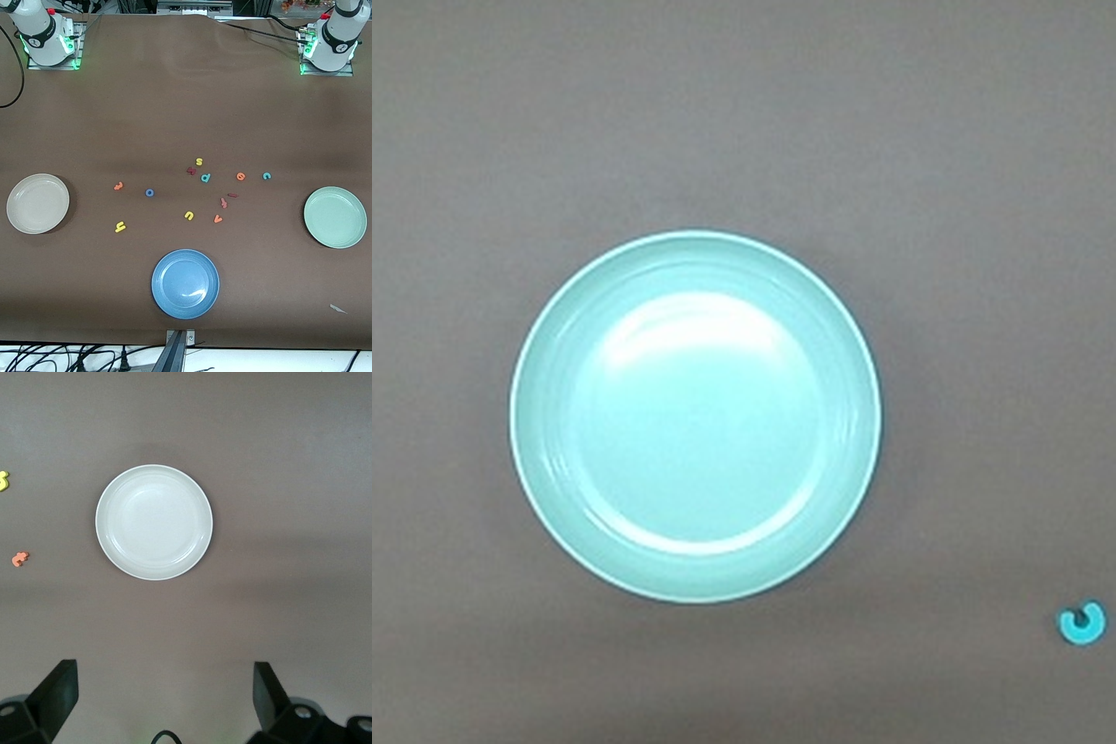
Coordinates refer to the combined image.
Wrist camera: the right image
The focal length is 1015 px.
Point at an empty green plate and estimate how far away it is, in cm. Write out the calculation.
Pixel: (691, 416)
Opposite edges: (509, 416), (882, 416)
Size in pixels = 882 − 509 = 373 px
True size ≈ 19.9 cm
Depth = focal length × true size ÷ size in pixels = 1015 × 19.9 ÷ 373 = 54.2 cm
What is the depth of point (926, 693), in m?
0.57
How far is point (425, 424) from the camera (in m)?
0.56
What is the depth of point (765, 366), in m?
0.55
